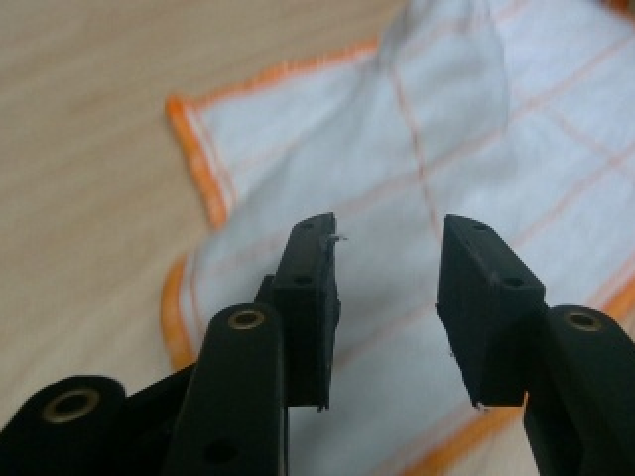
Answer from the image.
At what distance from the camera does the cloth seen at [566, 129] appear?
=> 7.4 inches.
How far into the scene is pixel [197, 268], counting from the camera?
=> 6.3 inches.
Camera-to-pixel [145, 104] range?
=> 8.1 inches.
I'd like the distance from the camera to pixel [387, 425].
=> 5.2 inches.
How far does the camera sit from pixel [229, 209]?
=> 6.8 inches.
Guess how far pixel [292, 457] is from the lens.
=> 5.0 inches.
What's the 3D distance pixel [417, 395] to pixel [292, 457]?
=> 1.7 inches.
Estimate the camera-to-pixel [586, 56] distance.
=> 8.4 inches.
